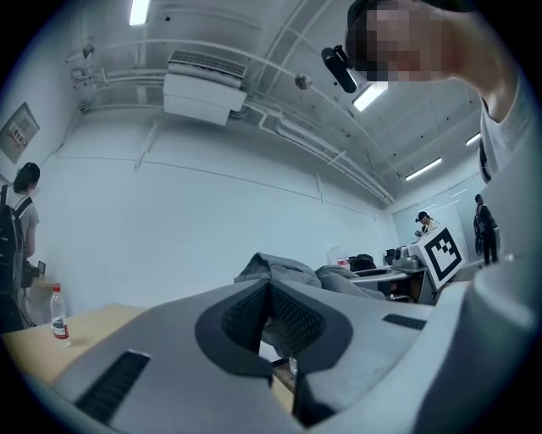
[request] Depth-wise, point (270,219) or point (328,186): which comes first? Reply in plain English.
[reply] In this photo, of point (270,219) and point (328,186), the one closer to the camera is point (270,219).
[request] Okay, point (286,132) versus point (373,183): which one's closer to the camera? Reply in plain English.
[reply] Of point (373,183) and point (286,132), the one nearer the lens is point (286,132).
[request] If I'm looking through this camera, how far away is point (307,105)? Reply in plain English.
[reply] The estimated depth of point (307,105) from the camera is 6.4ft.
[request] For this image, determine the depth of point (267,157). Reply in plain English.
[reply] The z-distance from the camera to point (267,157) is 6.3ft.
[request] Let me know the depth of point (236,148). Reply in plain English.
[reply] From the lens, point (236,148) is about 5.6ft away.
